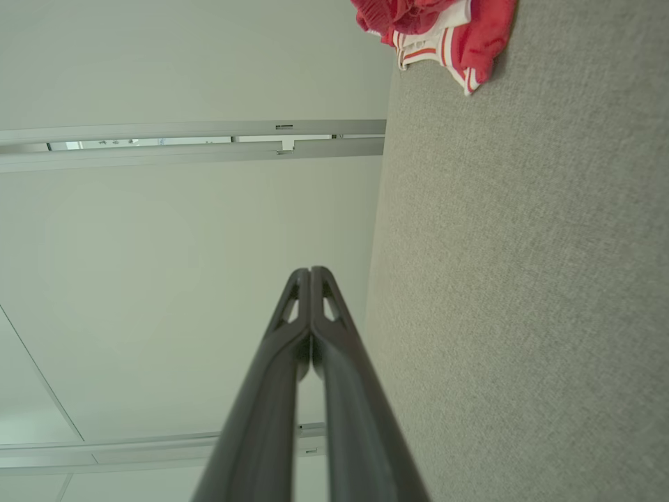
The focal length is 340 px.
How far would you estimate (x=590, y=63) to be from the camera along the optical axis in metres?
0.148

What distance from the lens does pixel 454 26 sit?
21.1cm

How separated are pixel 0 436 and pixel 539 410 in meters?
1.488

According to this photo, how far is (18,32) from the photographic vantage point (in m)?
0.512

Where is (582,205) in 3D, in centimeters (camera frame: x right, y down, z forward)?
(10.8, -2.0, 15.8)

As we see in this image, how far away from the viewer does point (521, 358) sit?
0.201 metres

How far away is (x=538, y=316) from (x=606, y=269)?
0.046 meters

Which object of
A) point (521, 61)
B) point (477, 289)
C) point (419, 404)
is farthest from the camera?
point (419, 404)

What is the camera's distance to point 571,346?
17.0 cm

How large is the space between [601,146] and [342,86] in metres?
0.606

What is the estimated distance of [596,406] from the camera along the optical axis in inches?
6.34

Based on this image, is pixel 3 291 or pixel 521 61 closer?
pixel 521 61

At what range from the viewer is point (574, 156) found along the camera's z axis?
0.525ft

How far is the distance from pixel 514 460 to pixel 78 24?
0.807m

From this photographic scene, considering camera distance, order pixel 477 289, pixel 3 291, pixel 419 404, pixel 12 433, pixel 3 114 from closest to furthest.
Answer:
pixel 477 289, pixel 419 404, pixel 3 114, pixel 3 291, pixel 12 433

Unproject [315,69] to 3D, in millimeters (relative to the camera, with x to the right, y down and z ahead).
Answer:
(-36, -347, 651)

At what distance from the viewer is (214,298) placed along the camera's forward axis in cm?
85.2

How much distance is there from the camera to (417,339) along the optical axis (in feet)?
1.090

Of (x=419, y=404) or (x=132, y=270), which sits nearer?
(x=419, y=404)

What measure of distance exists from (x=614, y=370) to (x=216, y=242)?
742mm

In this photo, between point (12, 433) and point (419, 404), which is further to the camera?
point (12, 433)

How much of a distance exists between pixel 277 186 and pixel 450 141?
0.535 m

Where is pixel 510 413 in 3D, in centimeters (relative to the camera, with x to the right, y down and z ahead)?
(10.5, 9.7, 21.4)
